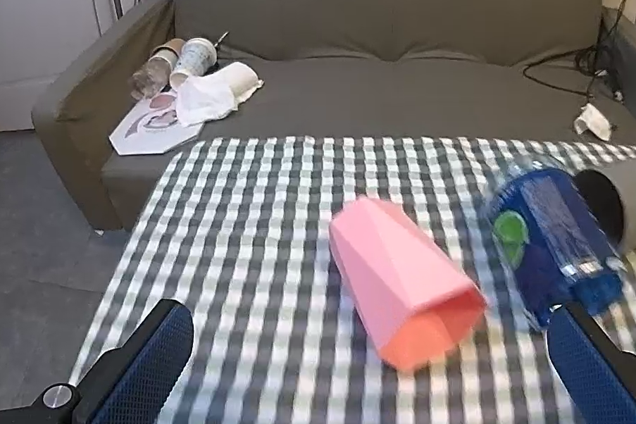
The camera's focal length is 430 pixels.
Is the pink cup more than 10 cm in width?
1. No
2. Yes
1.
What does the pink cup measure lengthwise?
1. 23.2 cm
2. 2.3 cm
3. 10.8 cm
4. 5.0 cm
3.
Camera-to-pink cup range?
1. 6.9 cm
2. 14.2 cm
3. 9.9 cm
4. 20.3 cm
4.
